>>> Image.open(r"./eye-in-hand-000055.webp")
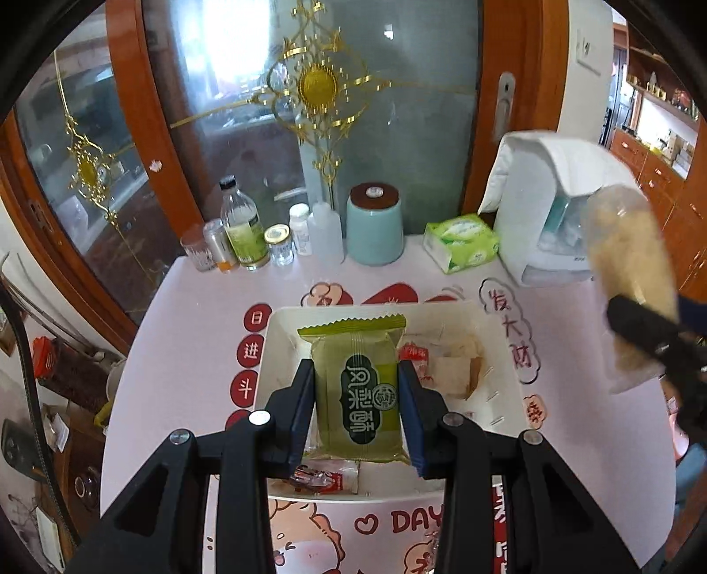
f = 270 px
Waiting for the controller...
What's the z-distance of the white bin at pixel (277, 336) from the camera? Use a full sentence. The white bin at pixel (277, 336) has a depth from the camera of 0.367 m.
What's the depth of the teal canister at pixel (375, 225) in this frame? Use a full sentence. The camera depth at the teal canister at pixel (375, 225) is 0.459 m.
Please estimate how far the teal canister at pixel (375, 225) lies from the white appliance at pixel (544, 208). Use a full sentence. The real-world distance between the teal canister at pixel (375, 225) and the white appliance at pixel (544, 208) is approximately 0.292 m.
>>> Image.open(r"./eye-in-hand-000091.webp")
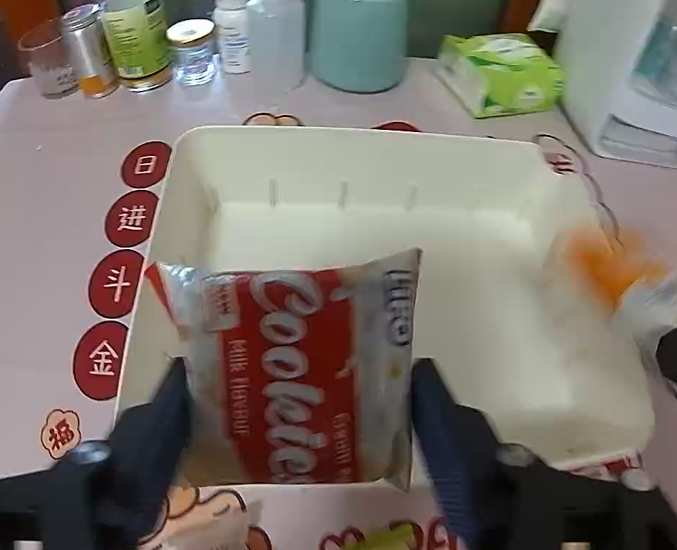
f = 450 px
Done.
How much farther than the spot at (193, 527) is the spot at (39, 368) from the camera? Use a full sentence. Along the optical axis, the spot at (39, 368) is offset behind the spot at (193, 527) by 0.043 m.
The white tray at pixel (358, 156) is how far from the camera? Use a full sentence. Measured from the camera, the white tray at pixel (358, 156) is 0.339 m away.
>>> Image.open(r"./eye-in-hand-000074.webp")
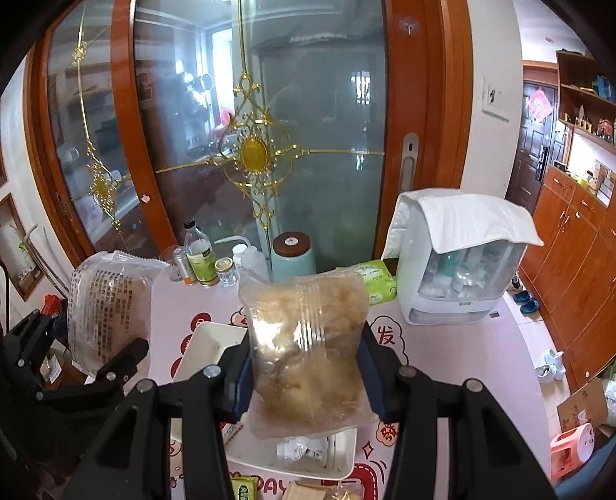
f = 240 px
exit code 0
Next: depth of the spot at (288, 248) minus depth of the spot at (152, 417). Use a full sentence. The difference in camera distance, the spot at (288, 248) minus the spot at (152, 417), is 0.481 m.
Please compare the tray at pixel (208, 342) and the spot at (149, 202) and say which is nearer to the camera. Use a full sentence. Of the tray at pixel (208, 342) and the spot at (149, 202), the lower depth value goes to the tray at pixel (208, 342).
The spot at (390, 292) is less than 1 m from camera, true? Yes.
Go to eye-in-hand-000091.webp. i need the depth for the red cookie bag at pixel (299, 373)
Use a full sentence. The camera is separated from the red cookie bag at pixel (299, 373) by 0.106 m.
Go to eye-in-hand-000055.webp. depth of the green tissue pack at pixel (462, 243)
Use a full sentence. Seen from the camera, the green tissue pack at pixel (462, 243) lies at a depth of 0.469 m.
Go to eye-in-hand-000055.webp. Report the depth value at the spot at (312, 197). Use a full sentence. The camera sees the spot at (312, 197) at a depth of 0.540 m.
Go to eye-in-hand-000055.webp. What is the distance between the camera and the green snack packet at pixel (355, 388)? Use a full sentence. From where the picture was taken, the green snack packet at pixel (355, 388) is about 0.107 m away.
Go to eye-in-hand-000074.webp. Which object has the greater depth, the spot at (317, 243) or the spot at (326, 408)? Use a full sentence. Measured from the camera, the farther of the spot at (317, 243) and the spot at (326, 408) is the spot at (317, 243).
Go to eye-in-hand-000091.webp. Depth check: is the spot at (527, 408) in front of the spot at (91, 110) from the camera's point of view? Yes.
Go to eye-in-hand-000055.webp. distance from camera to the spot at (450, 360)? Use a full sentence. The photo places the spot at (450, 360) at a depth of 0.343 m.
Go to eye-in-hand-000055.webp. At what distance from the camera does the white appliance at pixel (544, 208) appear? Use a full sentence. The photo places the white appliance at pixel (544, 208) at a depth of 0.331 m.
